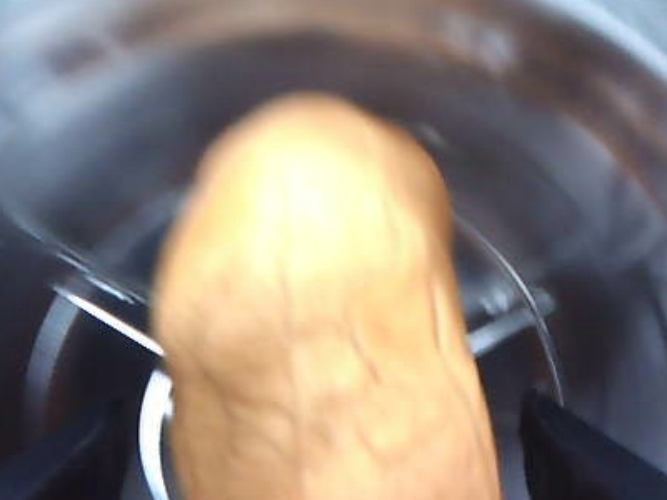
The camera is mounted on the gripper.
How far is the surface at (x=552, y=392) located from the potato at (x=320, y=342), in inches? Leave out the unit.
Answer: 2.9
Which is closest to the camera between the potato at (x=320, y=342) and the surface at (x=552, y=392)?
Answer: potato at (x=320, y=342)
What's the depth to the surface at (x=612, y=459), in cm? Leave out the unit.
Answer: 9.8
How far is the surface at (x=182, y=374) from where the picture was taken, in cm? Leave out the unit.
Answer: 10.0
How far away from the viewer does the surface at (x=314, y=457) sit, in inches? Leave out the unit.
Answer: 3.7
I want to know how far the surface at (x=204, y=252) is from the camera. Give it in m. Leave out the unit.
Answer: 0.099
